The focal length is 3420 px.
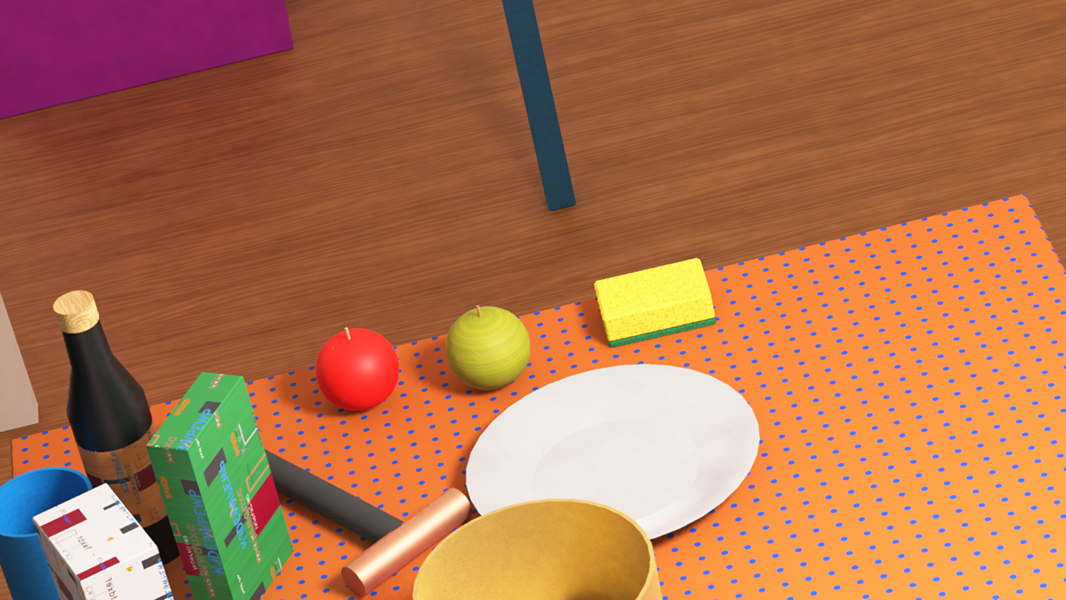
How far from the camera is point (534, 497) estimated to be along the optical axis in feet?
8.474

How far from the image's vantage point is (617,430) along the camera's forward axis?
2.633 m

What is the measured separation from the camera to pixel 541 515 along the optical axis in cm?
243.4

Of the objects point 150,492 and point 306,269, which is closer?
point 150,492

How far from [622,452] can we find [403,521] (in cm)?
18.0

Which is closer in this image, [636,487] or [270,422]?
[636,487]

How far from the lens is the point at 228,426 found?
2484mm

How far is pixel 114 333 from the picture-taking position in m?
4.473

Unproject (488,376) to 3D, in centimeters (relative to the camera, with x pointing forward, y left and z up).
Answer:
(268.2, 3.5, -6.0)

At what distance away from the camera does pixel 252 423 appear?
251.7cm

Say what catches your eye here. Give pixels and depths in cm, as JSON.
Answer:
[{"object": "hammer", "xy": [371, 523], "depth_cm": 256.3}, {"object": "plate", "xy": [620, 445], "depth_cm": 261.6}]

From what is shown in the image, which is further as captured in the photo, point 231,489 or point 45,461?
point 45,461

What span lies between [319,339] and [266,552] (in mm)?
1829

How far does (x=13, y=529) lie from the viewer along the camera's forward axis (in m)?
2.561

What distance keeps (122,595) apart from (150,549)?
0.126 feet

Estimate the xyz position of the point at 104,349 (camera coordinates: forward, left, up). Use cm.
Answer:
(251.8, 31.5, -3.6)

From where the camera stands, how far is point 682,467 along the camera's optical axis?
258.0 centimetres

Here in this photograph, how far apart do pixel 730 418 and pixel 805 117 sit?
79.94 inches
